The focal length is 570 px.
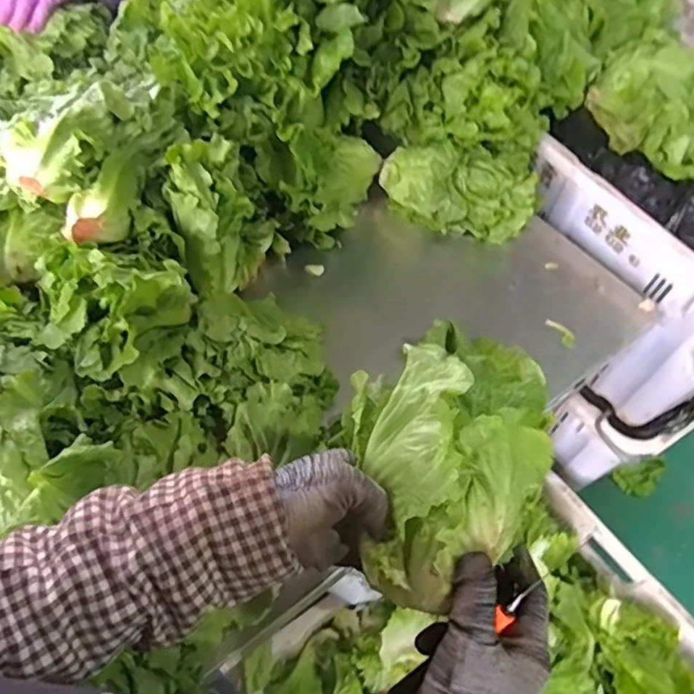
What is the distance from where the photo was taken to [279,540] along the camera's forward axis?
1.109 ft

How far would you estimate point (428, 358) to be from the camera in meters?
0.40

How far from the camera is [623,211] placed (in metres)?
0.82

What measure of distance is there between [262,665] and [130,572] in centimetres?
68.5

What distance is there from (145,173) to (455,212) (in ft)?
1.36

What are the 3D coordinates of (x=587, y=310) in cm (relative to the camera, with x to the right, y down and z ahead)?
(31.5, -4.7, 76.4)

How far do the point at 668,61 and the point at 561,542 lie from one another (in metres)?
0.80

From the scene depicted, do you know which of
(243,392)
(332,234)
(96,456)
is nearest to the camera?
(96,456)

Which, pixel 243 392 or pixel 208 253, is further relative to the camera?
pixel 208 253

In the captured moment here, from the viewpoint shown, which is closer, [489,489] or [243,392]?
[489,489]

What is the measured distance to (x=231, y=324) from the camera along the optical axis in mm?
609

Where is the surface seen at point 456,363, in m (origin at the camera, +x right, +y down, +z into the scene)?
(0.075, 0.012, 0.399)

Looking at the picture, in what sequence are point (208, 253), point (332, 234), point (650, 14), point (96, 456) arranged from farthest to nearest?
point (650, 14) → point (332, 234) → point (208, 253) → point (96, 456)

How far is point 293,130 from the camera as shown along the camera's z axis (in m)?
0.70

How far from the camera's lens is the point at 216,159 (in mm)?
631

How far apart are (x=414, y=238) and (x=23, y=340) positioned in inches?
21.14

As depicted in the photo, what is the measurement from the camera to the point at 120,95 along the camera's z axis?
2.018 ft

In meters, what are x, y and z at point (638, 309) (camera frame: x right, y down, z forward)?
(0.387, -0.049, 0.775)

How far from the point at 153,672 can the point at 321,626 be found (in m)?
0.61

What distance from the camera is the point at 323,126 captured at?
2.633ft

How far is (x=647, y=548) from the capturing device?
1464 millimetres

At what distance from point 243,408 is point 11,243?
0.34m

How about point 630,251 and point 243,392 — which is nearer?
point 243,392
